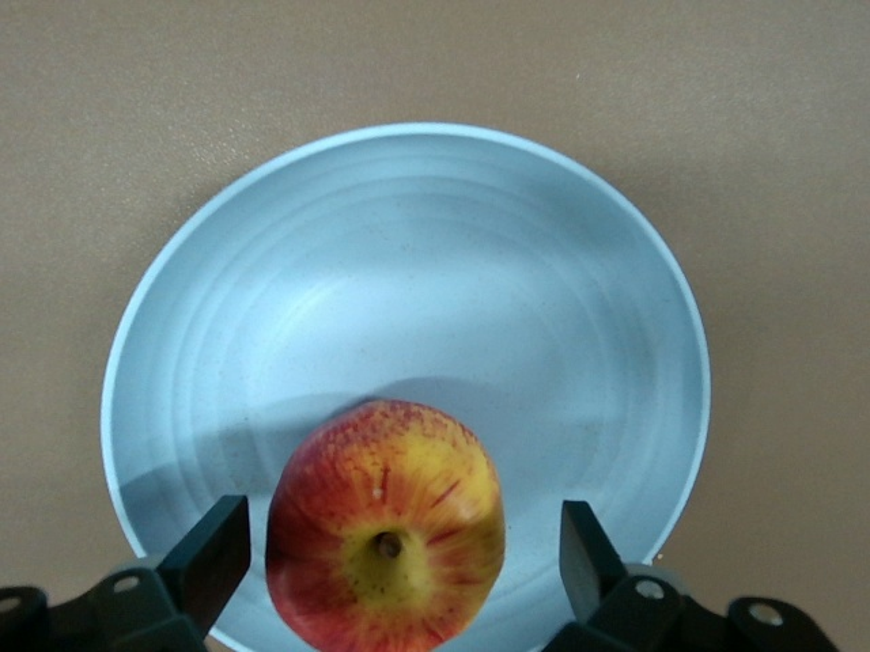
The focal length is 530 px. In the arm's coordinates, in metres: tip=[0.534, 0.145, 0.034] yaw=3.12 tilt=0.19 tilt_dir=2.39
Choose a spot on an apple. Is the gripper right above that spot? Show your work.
Apple: at (385, 533)
Going straight down, the gripper lands at: (406, 530)
Offset right in the picture ≈ -0.006 m
Offset up in the picture ≈ 0.013 m
Picture right, in the arm's axes = (cos(yaw), sin(yaw)) = (cos(3.12), sin(3.12)) = (-1.000, 0.022)
Picture up, in the arm's axes = (-sin(yaw), cos(yaw)) = (-0.022, -1.000)
Move = offset right × picture right + offset up × picture up = -0.006 × (-1.000, 0.022) + 0.013 × (-0.022, -1.000) = (0.006, -0.013) m
Goal = tip + move = (0.534, 0.145) + (0.006, -0.013) = (0.540, 0.132) m
Length of the move = √(0.006² + (-0.013)²) = 0.014 m
Lined up (within 0.02 m)? 0.014 < 0.02, so yes
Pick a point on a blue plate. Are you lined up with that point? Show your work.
Blue plate: at (451, 268)
Going straight down, the gripper lands at: (406, 530)
Offset right in the picture ≈ 0.021 m
Offset up in the picture ≈ 0.078 m
Picture right, in the arm's axes = (cos(yaw), sin(yaw)) = (cos(3.12), sin(3.12)) = (-1.000, 0.022)
Picture up, in the arm's axes = (-sin(yaw), cos(yaw)) = (-0.022, -1.000)
Move = offset right × picture right + offset up × picture up = 0.021 × (-1.000, 0.022) + 0.078 × (-0.022, -1.000) = (-0.023, -0.078) m
Goal = tip + move = (0.534, 0.145) + (-0.023, -0.078) = (0.511, 0.067) m
Length of the move = √((-0.023)² + (-0.078)²) = 0.081 m
Lined up (within 0.02 m)? 0.081 ≥ 0.02, so no
